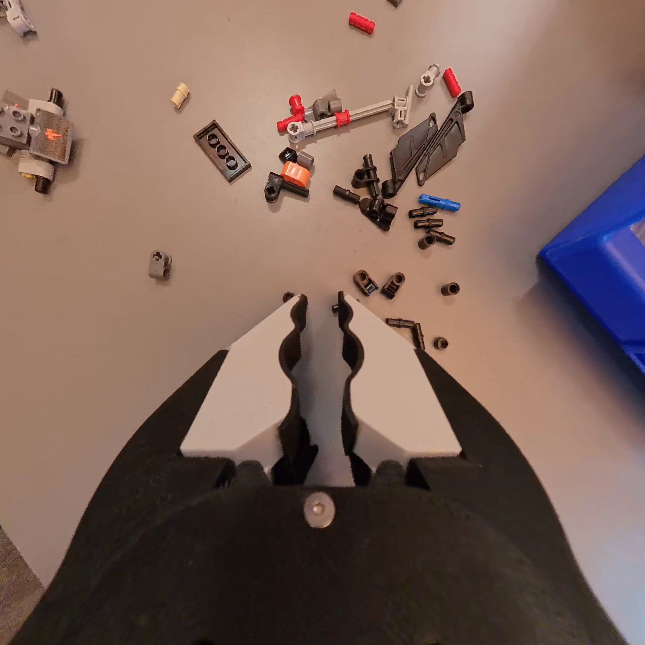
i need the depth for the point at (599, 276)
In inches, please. 4.9 in.
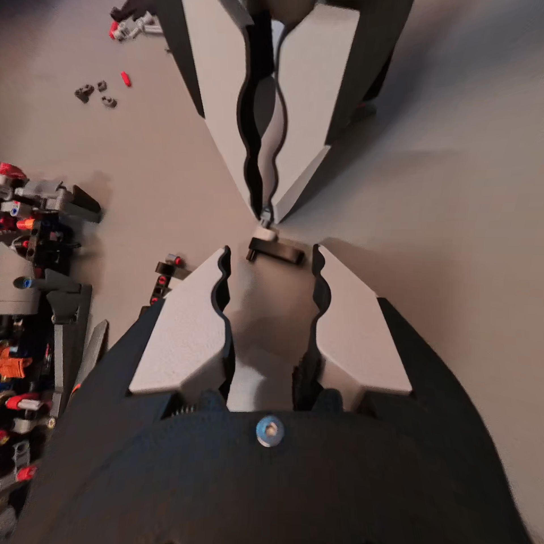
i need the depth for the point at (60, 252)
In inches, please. 7.3 in.
